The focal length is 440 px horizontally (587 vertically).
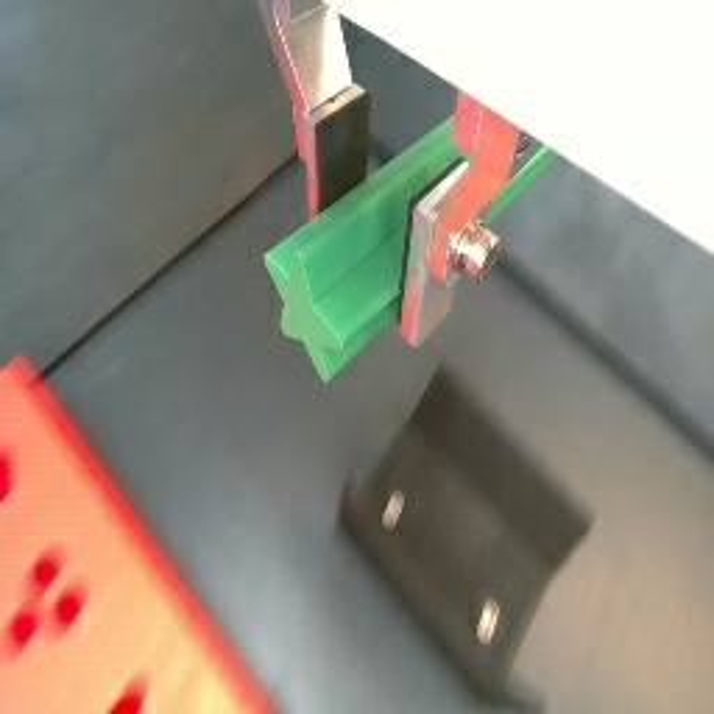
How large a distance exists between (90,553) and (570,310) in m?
0.36

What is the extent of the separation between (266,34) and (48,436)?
29.0cm

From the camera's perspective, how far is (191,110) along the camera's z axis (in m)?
0.34

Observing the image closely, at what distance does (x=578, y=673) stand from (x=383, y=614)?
0.12 meters

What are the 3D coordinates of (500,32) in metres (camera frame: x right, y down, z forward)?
(0.025, -0.041, 0.071)

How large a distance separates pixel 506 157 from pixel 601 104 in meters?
0.04

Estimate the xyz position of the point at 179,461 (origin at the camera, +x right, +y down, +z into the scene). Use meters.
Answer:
(-0.115, 0.052, 0.298)

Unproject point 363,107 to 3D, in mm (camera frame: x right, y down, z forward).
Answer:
(5, -60, 138)

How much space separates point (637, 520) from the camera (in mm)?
305

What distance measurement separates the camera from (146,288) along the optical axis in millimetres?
348

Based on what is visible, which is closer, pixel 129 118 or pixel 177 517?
pixel 177 517

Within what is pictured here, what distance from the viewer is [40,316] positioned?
30.2 cm

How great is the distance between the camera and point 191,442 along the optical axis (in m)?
0.30

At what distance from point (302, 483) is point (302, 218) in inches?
7.03

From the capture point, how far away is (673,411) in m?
0.33

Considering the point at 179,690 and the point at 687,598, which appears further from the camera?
the point at 687,598

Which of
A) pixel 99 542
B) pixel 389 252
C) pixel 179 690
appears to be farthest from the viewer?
pixel 99 542

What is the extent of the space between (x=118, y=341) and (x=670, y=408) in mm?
425

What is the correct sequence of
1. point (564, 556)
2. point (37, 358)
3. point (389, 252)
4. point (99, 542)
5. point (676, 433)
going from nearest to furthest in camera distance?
1. point (389, 252)
2. point (99, 542)
3. point (564, 556)
4. point (37, 358)
5. point (676, 433)

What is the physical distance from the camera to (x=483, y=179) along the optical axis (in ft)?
0.34

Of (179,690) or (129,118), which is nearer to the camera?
(179,690)

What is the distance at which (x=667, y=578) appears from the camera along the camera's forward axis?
0.29 meters

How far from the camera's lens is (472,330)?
354 millimetres
